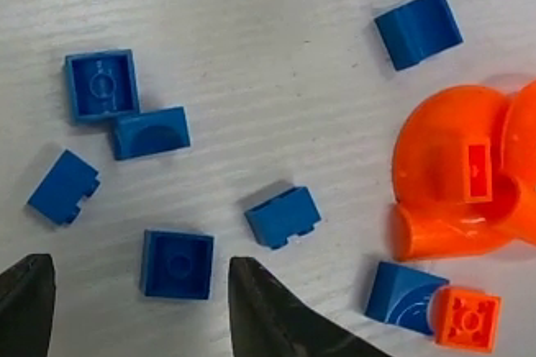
If this picture were rotated 90 degrees clockwise, which of the small orange brick seen at (463, 313) or the small blue brick seen at (420, 28) would be further left? Answer: the small orange brick
Would cropping away the left half of the photo leave the small orange brick seen at (463, 313) in it? Answer: yes
If the gripper was sweeping rightward in the camera view to line up with the small blue brick seen at (420, 28) and stopped now, which describes its error, overshot or stopped short? Answer: stopped short
